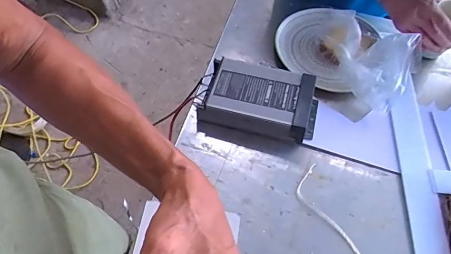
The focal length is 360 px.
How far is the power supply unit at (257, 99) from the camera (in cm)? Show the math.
Endpoints: (207, 88), (316, 110)
Physical size ≈ 18.6 cm
Apparent size = √((316 - 207)² + (110 - 88)²) = 111 px
Distance = focal length × physical size / apparent size = 360 × 18.6 / 111 = 60.3 cm
